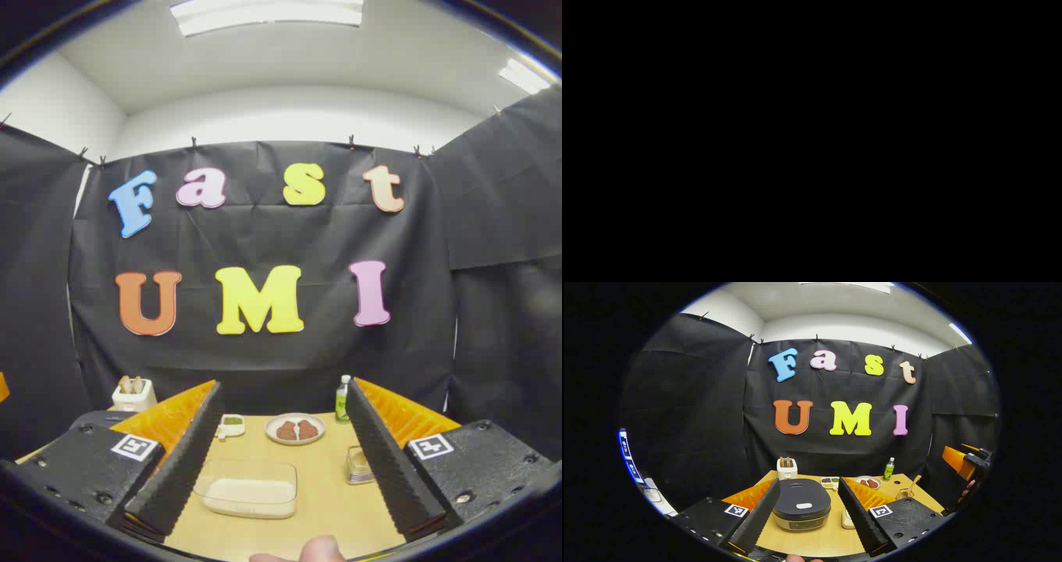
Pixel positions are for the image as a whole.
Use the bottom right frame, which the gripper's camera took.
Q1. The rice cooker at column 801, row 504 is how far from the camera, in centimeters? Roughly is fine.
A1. 30 cm.

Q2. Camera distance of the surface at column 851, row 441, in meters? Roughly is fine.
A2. 0.94 m.

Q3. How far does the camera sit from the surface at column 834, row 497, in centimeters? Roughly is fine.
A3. 58 cm.

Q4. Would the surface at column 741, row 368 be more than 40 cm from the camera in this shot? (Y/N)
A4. Y.

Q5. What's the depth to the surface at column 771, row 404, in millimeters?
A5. 971 mm.

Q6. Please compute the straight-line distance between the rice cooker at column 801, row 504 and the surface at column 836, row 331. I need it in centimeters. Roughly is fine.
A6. 149 cm.

